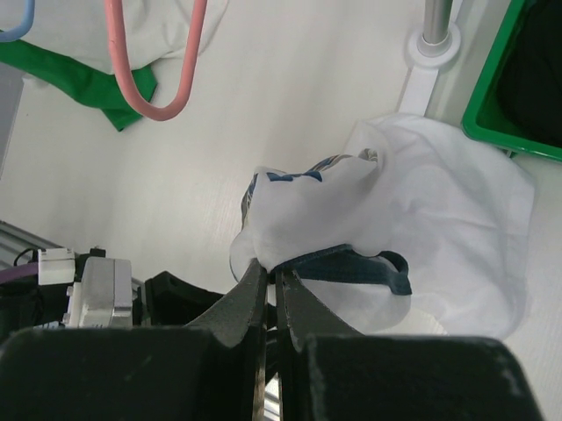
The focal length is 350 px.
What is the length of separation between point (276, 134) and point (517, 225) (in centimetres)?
30.4

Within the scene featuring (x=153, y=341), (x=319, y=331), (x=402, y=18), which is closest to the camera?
(x=153, y=341)

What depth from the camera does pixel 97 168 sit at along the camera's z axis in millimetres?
554

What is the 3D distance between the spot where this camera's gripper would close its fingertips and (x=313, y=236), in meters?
0.021

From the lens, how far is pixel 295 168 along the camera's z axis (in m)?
0.451

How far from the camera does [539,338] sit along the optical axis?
1.189 ft

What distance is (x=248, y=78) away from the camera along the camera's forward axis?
0.478 metres

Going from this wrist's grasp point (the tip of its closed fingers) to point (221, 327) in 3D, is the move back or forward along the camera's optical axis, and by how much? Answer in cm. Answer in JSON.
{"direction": "back", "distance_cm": 7.5}

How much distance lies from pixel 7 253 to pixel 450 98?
0.740 m

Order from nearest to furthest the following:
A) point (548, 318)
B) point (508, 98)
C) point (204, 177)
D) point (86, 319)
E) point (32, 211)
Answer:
point (86, 319), point (508, 98), point (548, 318), point (204, 177), point (32, 211)

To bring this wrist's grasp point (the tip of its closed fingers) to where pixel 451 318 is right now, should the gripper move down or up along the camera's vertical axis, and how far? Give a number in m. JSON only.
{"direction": "down", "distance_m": 0.100}

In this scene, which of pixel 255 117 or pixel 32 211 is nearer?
pixel 255 117

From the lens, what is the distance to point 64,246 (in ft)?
1.872

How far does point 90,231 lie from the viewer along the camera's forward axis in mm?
554

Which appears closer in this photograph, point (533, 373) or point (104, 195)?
point (533, 373)

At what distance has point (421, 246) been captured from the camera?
1.301ft

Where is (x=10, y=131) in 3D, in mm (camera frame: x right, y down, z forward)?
(-492, -150, 620)

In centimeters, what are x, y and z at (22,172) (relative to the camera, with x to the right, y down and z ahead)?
(-46.2, -7.3, 60.7)

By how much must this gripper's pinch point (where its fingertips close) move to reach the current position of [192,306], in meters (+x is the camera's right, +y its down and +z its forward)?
(-0.061, 0.049, 0.104)

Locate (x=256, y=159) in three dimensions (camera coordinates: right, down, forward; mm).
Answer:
(-33, -74, 469)

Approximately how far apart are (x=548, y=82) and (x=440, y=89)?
0.116 m

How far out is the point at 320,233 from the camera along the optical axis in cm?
15.4

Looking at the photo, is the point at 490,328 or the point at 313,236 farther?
the point at 490,328

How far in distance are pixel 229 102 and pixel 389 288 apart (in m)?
0.382

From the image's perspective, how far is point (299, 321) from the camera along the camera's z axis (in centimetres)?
7.9

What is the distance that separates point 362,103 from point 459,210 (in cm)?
17.2

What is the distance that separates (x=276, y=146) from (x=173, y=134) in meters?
0.164
